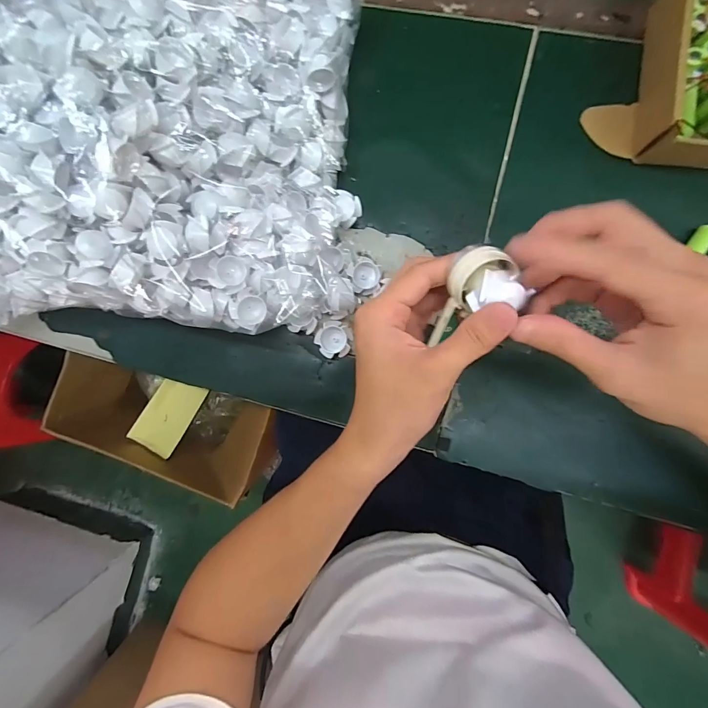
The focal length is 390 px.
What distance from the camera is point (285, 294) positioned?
0.33 metres

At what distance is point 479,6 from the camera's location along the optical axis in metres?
0.34

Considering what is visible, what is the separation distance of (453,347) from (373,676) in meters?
0.25

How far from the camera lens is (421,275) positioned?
0.785 ft

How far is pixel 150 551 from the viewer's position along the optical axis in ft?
3.69

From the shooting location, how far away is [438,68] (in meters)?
0.34

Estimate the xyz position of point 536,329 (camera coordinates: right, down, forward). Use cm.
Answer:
(9.9, -1.5, 21.9)

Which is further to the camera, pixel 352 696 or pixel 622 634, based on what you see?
pixel 622 634

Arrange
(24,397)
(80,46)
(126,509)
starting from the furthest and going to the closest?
(24,397) > (126,509) > (80,46)

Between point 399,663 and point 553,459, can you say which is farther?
point 553,459

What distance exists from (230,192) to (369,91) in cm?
17.7

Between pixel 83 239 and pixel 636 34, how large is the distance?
485 millimetres

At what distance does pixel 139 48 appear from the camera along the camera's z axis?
24.9cm

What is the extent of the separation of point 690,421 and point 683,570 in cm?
93.6

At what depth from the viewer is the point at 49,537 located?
3.164ft

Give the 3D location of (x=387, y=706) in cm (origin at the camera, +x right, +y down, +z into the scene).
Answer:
(2.0, 22.2, 27.3)

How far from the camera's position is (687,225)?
339 millimetres

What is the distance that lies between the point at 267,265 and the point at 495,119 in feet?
0.80

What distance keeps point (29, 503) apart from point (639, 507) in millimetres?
1463

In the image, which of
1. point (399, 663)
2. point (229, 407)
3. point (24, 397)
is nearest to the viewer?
point (399, 663)

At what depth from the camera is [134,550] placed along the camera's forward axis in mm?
1049

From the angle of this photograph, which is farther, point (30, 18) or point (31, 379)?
point (31, 379)

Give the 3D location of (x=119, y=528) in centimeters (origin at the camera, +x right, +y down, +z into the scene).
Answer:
(-64.3, 46.7, 107.6)
